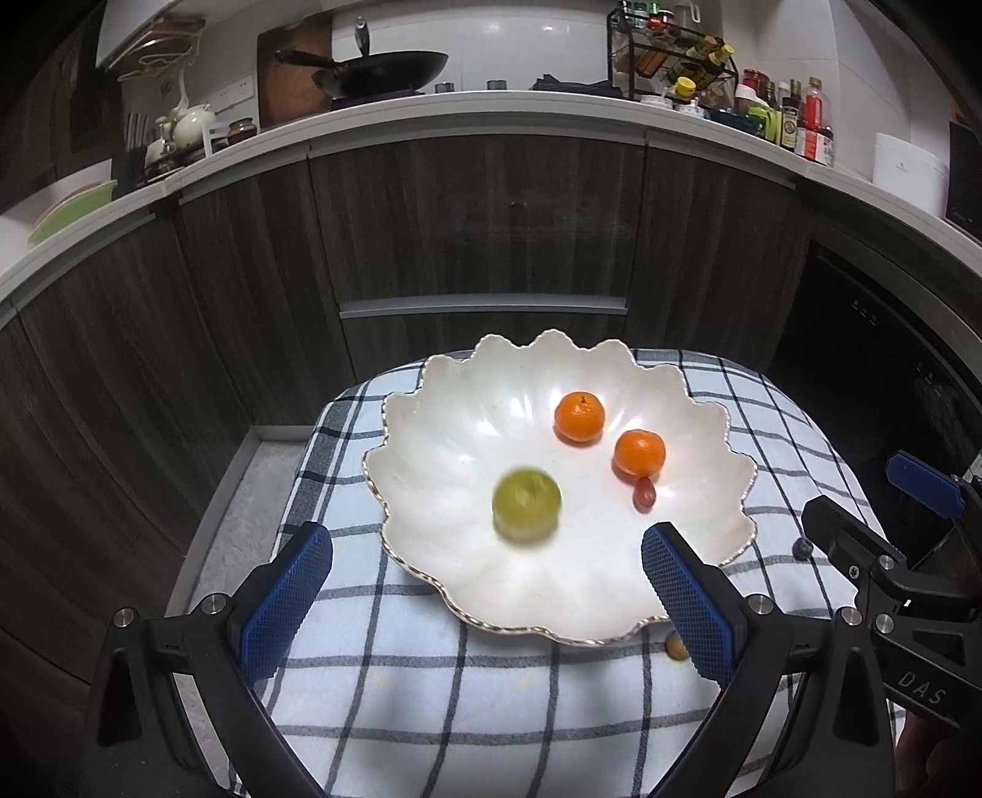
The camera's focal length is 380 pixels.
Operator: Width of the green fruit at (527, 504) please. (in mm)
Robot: 48
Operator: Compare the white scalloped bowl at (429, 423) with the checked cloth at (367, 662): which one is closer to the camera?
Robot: checked cloth
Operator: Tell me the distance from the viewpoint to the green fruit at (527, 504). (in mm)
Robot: 246
